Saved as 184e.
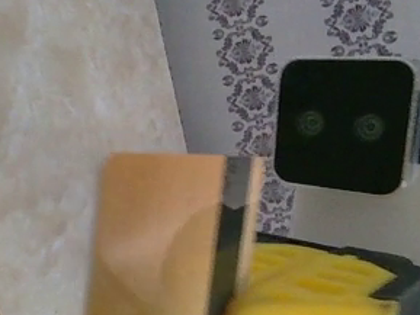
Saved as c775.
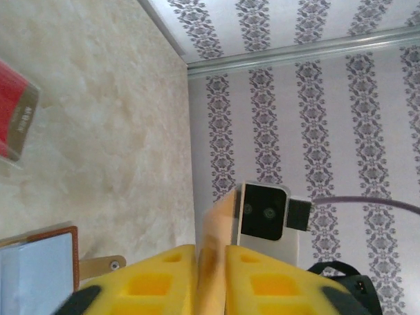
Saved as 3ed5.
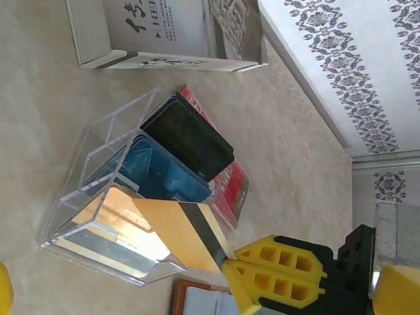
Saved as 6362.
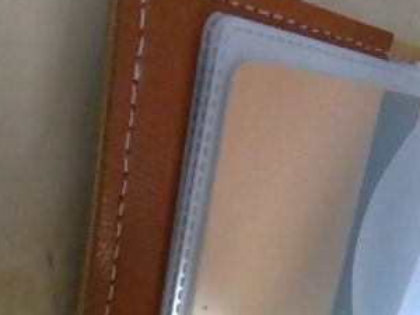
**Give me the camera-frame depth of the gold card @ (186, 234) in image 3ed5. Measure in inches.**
Roughly 9.4in

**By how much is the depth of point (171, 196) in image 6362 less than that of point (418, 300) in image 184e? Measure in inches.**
2.6in

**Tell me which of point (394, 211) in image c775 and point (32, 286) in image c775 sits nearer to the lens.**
Point (32, 286) in image c775

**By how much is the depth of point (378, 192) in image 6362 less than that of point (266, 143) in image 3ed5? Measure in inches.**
17.0in

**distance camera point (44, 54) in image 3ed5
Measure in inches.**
Roughly 9.8in

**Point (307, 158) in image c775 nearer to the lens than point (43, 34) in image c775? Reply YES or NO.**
NO

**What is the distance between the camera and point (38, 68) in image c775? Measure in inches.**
Roughly 10.5in

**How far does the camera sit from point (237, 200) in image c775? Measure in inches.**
Roughly 8.5in

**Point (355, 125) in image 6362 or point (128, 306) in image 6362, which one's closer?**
Point (128, 306) in image 6362

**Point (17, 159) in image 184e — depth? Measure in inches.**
Roughly 15.1in

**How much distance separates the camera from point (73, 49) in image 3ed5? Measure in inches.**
Roughly 10.6in

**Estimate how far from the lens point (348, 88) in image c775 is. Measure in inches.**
Roughly 29.3in

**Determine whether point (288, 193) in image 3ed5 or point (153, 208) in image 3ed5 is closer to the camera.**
Point (153, 208) in image 3ed5

